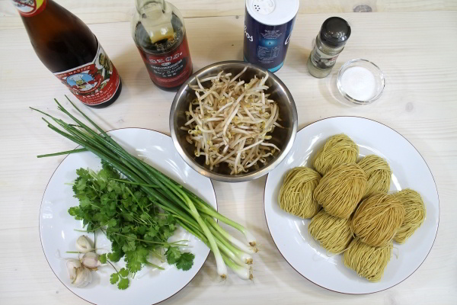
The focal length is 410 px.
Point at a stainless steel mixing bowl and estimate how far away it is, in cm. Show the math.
Location: (276, 135)
Endpoints: (170, 127), (296, 113)
Apparent size = √((296 − 170)² + (127 − 113)²) = 127 px
Actual size ≈ 18.5 cm
Distance from the camera = focal length × actual size / apparent size = 410 × 18.5 / 127 = 59.7 cm
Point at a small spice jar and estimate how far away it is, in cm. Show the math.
Location: (328, 46)
Endpoints: (314, 76), (341, 18)
Apparent size = √((341 − 314)² + (76 − 18)²) = 64 px
Actual size ≈ 9.5 cm
Distance from the camera = focal length × actual size / apparent size = 410 × 9.5 / 64 = 60.9 cm
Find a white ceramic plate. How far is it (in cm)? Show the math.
Location: (401, 179)
Endpoints: (317, 284), (388, 127)
Apparent size = √((388 − 317)² + (284 − 127)²) = 172 px
Actual size ≈ 25.6 cm
Distance from the camera = focal length × actual size / apparent size = 410 × 25.6 / 172 = 61.0 cm
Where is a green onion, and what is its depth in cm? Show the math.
Location: (162, 194)
Endpoints: (31, 108), (250, 261)
Apparent size = √((250 − 31)² + (261 − 108)²) = 267 px
Actual size ≈ 38.7 cm
Distance from the camera = focal length × actual size / apparent size = 410 × 38.7 / 267 = 59.4 cm
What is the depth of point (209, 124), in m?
0.608
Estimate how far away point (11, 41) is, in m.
0.709
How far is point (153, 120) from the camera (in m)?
0.677
